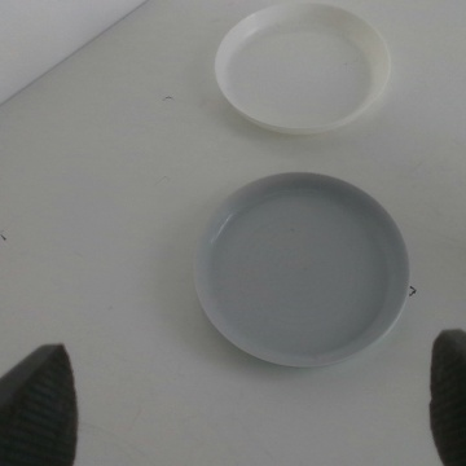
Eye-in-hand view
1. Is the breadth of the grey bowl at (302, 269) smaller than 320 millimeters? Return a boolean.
True
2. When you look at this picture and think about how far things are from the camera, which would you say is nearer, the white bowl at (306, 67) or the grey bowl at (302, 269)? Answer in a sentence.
The grey bowl is closest.
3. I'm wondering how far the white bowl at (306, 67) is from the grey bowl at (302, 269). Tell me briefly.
Straight line: 273 millimeters.
